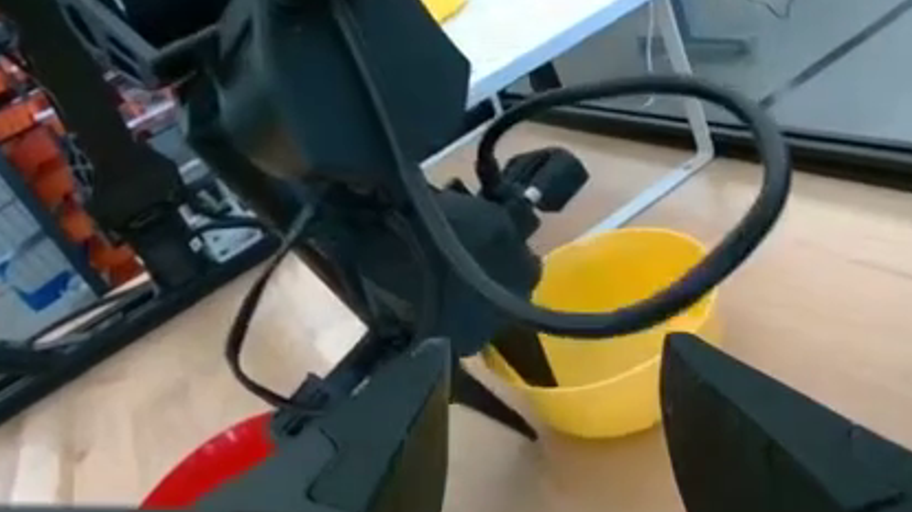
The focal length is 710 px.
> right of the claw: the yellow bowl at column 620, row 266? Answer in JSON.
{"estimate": true}
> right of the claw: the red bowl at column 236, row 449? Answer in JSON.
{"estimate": false}
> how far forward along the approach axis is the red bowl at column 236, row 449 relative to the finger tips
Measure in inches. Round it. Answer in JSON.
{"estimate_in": 8}
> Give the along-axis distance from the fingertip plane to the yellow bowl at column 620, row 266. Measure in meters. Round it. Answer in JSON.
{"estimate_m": 0.26}
